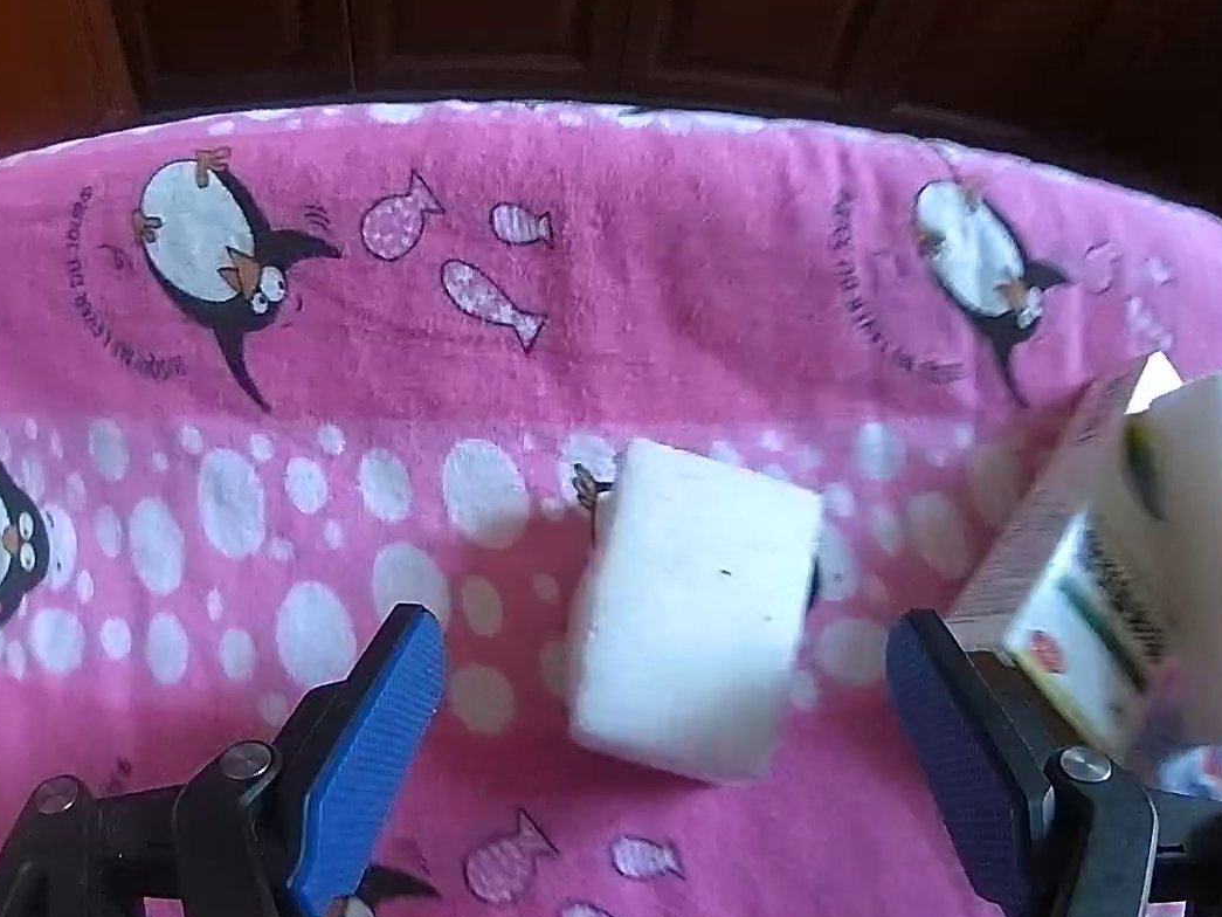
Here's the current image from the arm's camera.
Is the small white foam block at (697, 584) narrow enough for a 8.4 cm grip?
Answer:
yes
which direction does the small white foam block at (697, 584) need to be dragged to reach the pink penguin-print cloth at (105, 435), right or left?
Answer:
left
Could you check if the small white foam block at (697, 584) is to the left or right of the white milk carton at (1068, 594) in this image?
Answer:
left
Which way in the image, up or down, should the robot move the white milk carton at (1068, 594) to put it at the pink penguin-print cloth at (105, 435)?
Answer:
up
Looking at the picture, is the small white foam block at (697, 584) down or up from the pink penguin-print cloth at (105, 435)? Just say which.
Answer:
down
